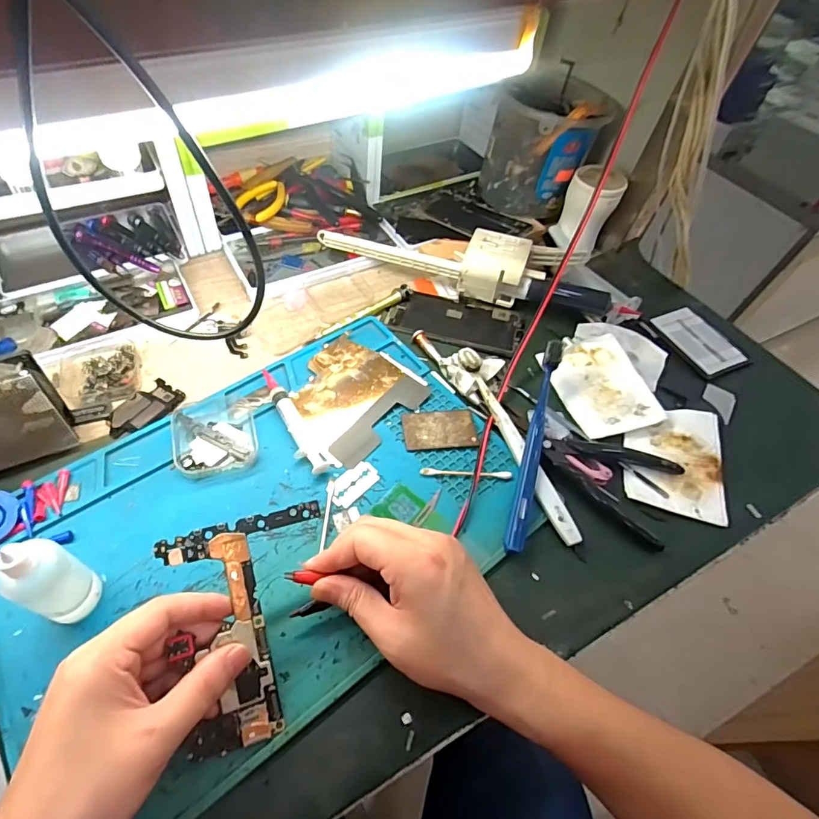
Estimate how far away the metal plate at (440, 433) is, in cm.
40.1
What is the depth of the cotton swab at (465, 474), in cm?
37.7
